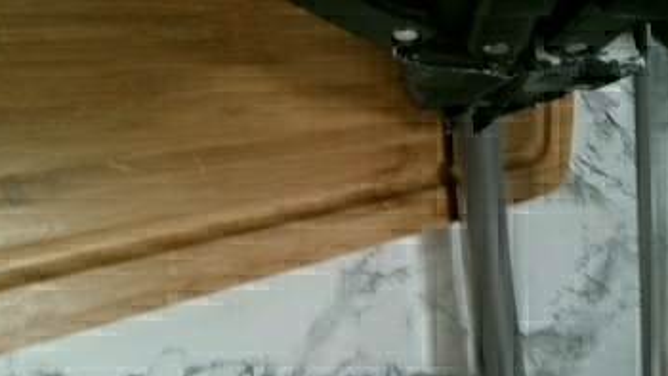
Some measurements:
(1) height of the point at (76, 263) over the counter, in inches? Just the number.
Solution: 0.7
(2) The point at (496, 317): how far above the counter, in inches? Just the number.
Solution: 1.4
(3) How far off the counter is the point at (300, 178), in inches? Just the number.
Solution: 0.8
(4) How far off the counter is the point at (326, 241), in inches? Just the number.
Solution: 0.7
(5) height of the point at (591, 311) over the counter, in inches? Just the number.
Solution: 0.0
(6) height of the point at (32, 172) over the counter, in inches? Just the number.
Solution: 0.8
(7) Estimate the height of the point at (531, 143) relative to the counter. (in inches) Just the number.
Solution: 0.7
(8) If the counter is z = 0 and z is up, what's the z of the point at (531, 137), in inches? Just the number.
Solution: 0.7
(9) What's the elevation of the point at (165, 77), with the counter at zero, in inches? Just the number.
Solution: 0.8
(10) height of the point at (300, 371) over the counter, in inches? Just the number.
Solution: 0.0
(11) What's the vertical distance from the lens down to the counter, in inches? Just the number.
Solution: 6.9
